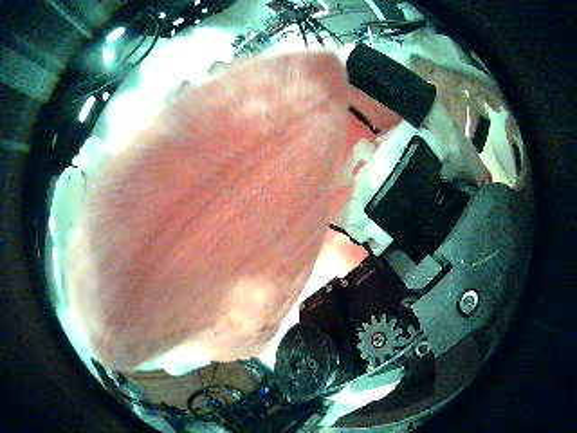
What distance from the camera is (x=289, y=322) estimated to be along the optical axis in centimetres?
25.7
